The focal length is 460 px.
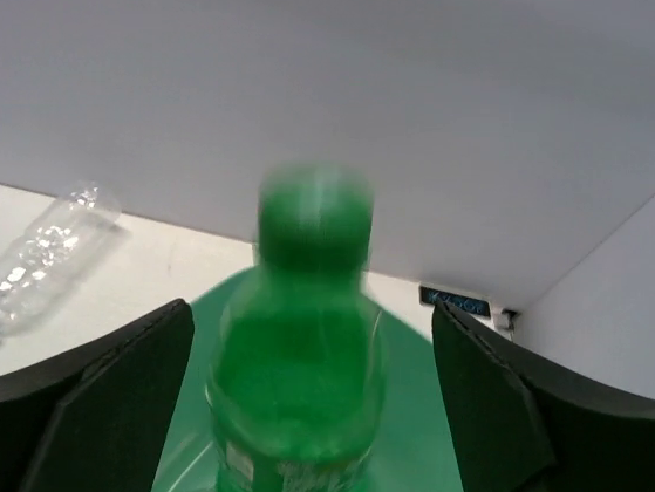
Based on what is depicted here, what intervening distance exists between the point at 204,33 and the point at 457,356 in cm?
39.9

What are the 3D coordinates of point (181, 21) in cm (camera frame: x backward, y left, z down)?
(-41.4, 13.0, -20.0)

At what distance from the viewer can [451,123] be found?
465mm

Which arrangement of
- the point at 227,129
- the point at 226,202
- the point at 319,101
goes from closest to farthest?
the point at 319,101 < the point at 227,129 < the point at 226,202

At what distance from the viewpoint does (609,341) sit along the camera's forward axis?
51.2 centimetres

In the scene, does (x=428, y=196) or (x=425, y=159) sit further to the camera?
(x=428, y=196)

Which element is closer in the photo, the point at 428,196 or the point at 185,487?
the point at 185,487

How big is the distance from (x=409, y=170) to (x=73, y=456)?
0.47 meters

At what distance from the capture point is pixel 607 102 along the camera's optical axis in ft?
1.41

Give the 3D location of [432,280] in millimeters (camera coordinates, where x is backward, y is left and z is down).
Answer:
(-655, -151, 50)

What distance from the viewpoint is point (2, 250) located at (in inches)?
20.98

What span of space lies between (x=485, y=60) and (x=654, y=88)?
15.8 centimetres

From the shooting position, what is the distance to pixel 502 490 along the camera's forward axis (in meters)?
0.09

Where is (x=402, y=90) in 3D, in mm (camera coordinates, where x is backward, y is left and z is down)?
(-443, -72, -148)

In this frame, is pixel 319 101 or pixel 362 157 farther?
pixel 362 157

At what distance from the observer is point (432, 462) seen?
318 millimetres

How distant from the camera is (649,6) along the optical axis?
0.37 m

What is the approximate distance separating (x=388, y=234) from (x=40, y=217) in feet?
1.39

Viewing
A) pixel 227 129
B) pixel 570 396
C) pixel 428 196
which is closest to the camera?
pixel 570 396

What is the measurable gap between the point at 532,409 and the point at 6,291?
0.57 metres

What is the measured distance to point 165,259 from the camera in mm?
578

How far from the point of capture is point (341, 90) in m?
0.45

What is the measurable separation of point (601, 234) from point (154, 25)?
0.54 m
